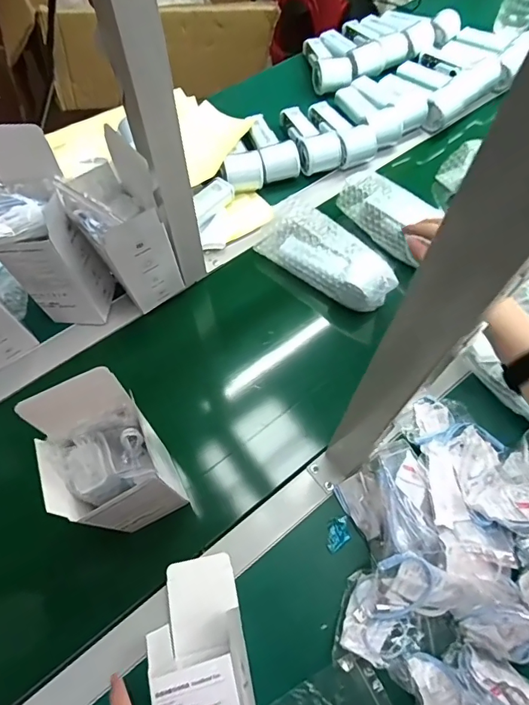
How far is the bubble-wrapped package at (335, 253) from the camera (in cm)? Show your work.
Edges: (273, 222), (388, 294)
Physical size ≈ 19.1 cm
Size in the image = √((388 − 273)² + (294 − 222)²) = 136 px
Focal length ≈ 440 px
Depth = focal length × physical size ÷ size in the image = 440 × 19.1 ÷ 136 = 61.8 cm
